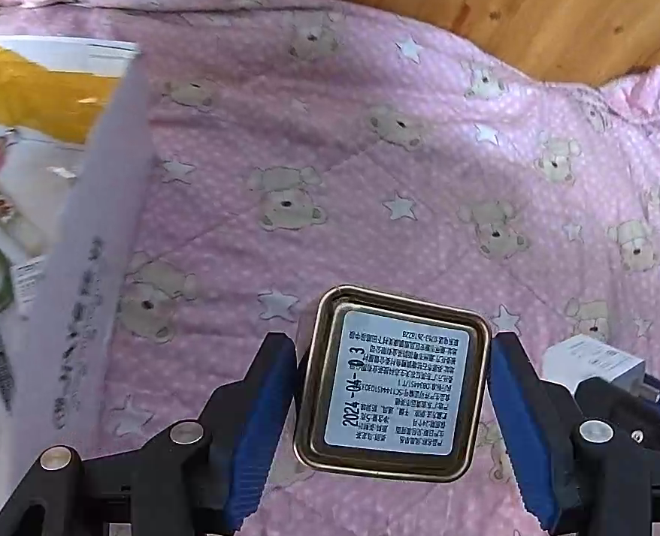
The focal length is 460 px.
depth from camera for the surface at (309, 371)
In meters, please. 0.110 meters
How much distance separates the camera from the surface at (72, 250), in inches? 7.8 inches
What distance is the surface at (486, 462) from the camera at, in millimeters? 300 millimeters
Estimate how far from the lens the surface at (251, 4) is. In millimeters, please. 364 millimeters
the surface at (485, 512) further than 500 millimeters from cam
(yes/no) No
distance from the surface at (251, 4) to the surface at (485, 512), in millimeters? 458 millimeters
